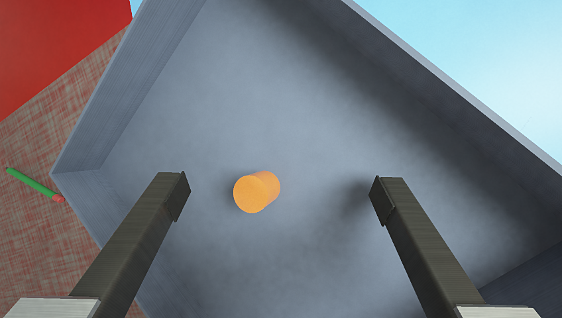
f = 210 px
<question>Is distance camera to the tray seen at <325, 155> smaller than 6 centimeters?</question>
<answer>No</answer>
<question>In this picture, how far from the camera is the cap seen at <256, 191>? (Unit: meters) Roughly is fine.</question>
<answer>Approx. 0.13 meters</answer>
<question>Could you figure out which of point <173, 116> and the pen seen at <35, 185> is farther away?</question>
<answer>The pen seen at <35, 185></answer>
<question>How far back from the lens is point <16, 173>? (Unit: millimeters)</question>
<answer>Approx. 249 millimeters</answer>
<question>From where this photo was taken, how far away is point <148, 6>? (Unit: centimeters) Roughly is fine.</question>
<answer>Approx. 13 centimeters</answer>
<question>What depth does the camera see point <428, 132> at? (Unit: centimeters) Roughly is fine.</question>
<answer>Approx. 12 centimeters</answer>
